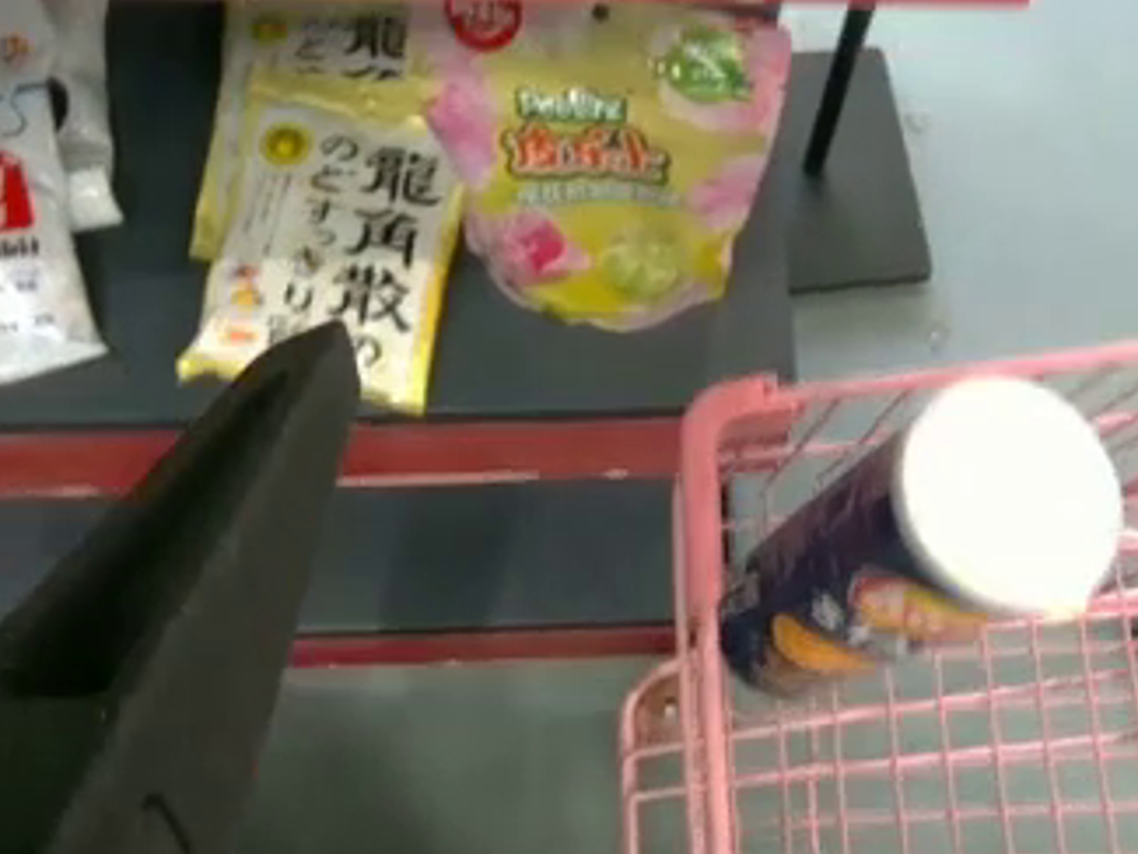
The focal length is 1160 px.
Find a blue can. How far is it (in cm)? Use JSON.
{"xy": [954, 540], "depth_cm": 30.9}
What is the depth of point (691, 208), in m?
0.556
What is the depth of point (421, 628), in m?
0.970
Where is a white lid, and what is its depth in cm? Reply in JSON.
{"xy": [1006, 484], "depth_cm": 31.5}
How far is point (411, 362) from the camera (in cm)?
61.9
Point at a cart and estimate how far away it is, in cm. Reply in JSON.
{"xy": [1062, 817], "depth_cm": 105.7}
